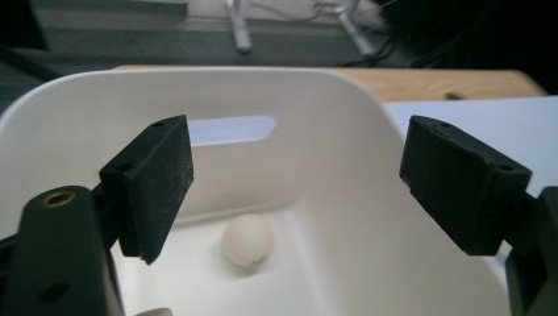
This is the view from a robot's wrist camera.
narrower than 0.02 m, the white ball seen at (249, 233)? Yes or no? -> no
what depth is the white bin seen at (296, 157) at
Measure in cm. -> ~23.1 cm
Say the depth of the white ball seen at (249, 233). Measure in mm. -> ~249 mm
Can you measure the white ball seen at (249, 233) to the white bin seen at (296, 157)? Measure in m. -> ~0.080 m
